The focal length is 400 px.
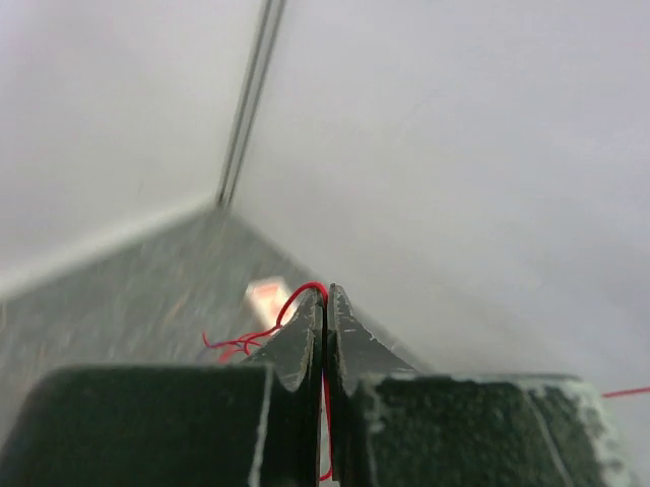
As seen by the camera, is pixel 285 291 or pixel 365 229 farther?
pixel 365 229

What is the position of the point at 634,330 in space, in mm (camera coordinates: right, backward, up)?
(447, -581, -127)

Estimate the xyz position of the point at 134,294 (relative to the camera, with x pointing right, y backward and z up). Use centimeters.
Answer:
(-30.9, -62.1, -7.9)

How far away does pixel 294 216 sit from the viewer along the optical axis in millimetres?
830

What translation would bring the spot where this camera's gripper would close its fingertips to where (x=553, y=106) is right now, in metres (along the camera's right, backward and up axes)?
(0.296, -0.373, 0.203)

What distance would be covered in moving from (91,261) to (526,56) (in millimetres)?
708

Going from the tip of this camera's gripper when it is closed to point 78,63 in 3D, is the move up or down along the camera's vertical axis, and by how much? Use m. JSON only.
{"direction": "up", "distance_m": 0.239}

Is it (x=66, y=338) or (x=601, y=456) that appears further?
(x=66, y=338)

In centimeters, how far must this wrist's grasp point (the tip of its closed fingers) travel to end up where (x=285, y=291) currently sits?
56.6

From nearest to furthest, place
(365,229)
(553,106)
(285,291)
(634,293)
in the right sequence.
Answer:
(553,106)
(634,293)
(285,291)
(365,229)

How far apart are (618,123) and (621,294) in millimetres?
245

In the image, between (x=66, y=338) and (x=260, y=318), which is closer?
(x=66, y=338)

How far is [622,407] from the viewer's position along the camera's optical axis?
633mm

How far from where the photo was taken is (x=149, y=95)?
588mm

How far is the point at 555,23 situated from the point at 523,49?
4.2 centimetres

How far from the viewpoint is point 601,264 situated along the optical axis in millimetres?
568

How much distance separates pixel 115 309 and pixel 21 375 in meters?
0.137

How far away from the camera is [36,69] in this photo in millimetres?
443

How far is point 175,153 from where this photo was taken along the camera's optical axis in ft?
2.313

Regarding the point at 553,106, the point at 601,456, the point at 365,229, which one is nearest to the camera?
the point at 601,456

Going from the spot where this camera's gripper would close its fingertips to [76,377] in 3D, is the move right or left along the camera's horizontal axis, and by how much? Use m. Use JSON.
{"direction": "left", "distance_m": 0.019}

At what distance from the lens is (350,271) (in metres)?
0.807

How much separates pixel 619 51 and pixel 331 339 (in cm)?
56.4

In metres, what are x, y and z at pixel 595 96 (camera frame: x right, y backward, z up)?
(0.332, -0.495, 0.186)

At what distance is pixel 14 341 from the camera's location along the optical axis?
1.666 feet

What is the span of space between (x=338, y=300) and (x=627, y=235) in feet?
1.885

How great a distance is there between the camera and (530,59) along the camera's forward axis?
51.6 cm
